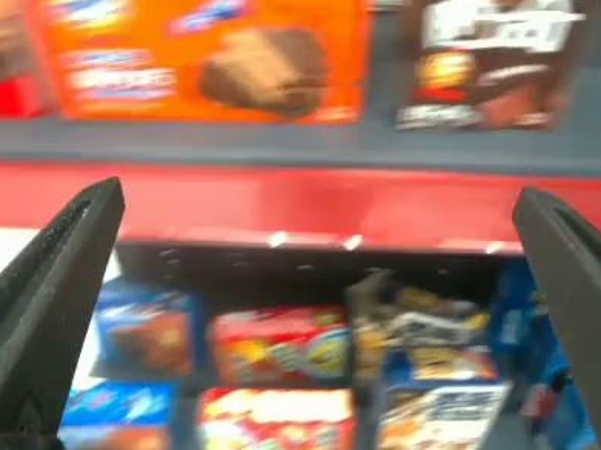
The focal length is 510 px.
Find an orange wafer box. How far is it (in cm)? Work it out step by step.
Position in the image: (202, 33)
Edge pixels: (37, 34), (366, 34)
Size in the image = 366 - 37 = 329 px
Real size: about 18.0 cm
Distance = focal length * real size / size in the image = 510 * 18.0 / 329 = 27.9 cm
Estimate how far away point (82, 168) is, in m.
0.274
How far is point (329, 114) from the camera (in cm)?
30.3
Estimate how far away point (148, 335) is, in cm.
58.5
